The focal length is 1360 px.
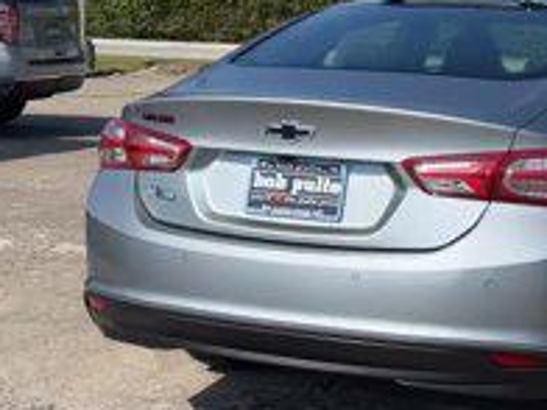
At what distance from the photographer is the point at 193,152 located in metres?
4.32

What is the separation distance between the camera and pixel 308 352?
4.03m

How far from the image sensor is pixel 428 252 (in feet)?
12.7

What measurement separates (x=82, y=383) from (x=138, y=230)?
106 cm

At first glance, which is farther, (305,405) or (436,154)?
(305,405)

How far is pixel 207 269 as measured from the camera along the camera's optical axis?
166 inches

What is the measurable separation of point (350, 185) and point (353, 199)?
0.04 meters

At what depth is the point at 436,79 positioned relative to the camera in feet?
14.2

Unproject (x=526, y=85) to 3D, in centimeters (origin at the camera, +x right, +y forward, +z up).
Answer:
(79, 420, 38)

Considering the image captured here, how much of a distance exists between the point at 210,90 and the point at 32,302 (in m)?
2.42

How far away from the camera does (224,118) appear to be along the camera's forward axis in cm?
427

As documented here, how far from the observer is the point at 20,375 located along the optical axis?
5.38 meters

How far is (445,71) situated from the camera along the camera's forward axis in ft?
14.7

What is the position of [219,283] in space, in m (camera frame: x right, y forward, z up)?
(-0.16, 4.18, -0.23)

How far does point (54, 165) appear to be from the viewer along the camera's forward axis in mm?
11460

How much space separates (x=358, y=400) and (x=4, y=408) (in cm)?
124

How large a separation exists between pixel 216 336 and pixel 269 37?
4.60 feet

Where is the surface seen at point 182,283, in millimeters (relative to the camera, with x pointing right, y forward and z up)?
(-269, 4269, -236)

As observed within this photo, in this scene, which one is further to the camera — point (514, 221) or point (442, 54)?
point (442, 54)

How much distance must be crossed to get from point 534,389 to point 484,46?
133cm
